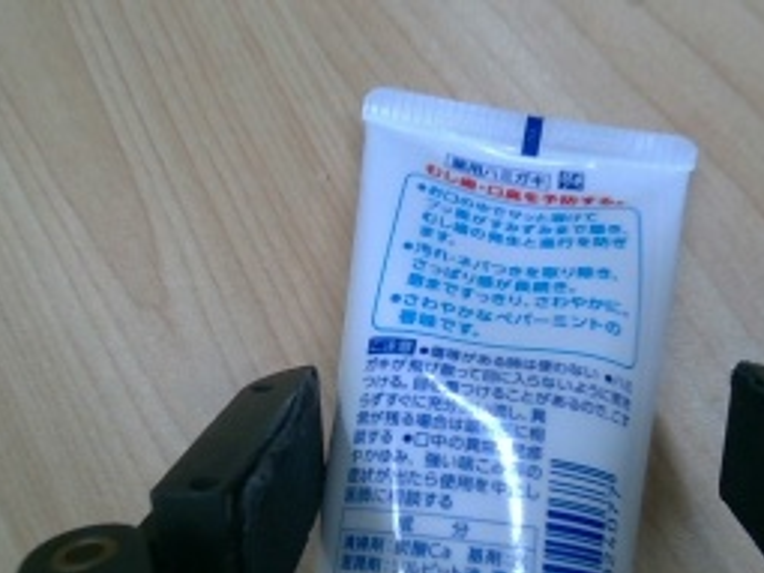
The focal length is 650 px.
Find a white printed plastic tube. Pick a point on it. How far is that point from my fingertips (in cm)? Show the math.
Where the fingertips would meet: pixel (520, 397), depth ≈ 11.2 cm
White printed plastic tube: pixel (519, 217), depth ≈ 11.2 cm
Ahead = object depth - fingertip depth = 11.2 - 11.2 = 0.0 cm
Right of the fingertips ≈ 0.0 cm
Down from the fingertips ≈ -3.1 cm
Straight-line distance = sqrt(ahead^2 + right^2 + down^2) = sqrt(0.0^2 + 0.0^2 + (-3.1)^2) = 3.1 cm
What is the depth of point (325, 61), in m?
0.130
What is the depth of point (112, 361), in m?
0.118
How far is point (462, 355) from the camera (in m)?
0.096
